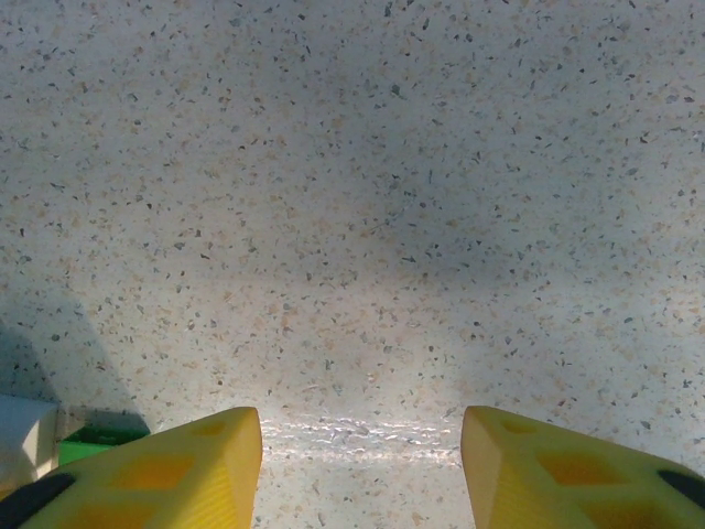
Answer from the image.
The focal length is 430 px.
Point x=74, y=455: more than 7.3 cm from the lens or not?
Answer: Yes
